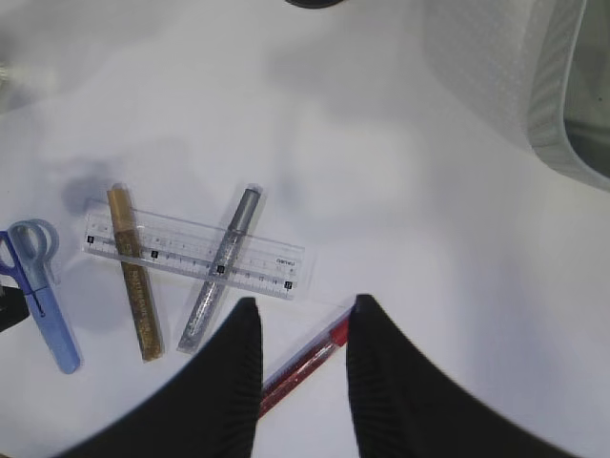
camera to the ruler at (196,253) distance pls
[mm] A rough figure will do. Just the number.
=> 344
camera to the red glue at (306,366) distance pls
[mm] A rough figure will do. Just the number.
=> 335
I need to line up with the ruler at (196,253). How far sideways (mm)? A rough figure will do. Just the number. Count right as positive.
=> -74
How much do the fingers need to go left or right to get in line with the red glue at (306,366) (mm)? A rough figure will do. Just the number. Count right as positive.
=> +5
Using the camera on my hand, how far up or down is the red glue at (306,366) from where I point (mm)? A rough figure will do. Just the number. Use signs: + is down.
=> +167
